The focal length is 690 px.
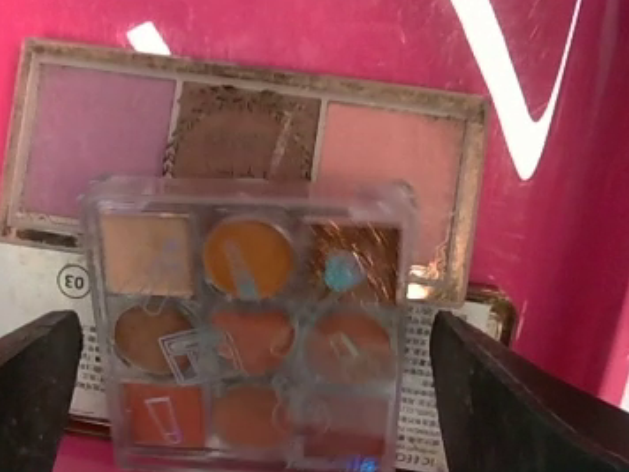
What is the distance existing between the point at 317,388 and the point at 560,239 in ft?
0.201

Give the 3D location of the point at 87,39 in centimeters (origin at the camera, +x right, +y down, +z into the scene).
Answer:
(-5.0, -4.3, 15.1)

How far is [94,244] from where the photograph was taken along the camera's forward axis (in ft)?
0.463

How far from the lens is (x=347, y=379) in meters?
0.150

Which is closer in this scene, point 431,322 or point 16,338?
point 16,338

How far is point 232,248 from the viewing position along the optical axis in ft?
0.465

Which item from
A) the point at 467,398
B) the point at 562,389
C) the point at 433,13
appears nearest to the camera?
the point at 562,389

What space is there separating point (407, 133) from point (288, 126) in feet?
0.083

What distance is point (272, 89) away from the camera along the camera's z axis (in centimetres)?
15.0

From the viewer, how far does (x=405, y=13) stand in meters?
0.148

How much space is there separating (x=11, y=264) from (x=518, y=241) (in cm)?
11.3

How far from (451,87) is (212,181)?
0.055 meters

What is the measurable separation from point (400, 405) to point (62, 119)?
0.327ft

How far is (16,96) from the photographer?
15.1 cm

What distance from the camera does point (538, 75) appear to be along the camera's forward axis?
0.148 metres

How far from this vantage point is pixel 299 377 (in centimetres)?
14.9

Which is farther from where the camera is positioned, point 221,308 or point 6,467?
point 221,308

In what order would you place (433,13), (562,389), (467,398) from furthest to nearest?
(433,13) → (467,398) → (562,389)

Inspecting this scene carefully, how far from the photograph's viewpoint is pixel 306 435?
0.153 m

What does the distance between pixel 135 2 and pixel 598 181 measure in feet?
0.344

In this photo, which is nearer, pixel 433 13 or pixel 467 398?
pixel 467 398

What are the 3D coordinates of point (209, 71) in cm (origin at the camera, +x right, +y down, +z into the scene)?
(-2.3, -3.6, 15.0)

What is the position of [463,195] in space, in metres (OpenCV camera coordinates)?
(0.032, -0.009, 0.149)
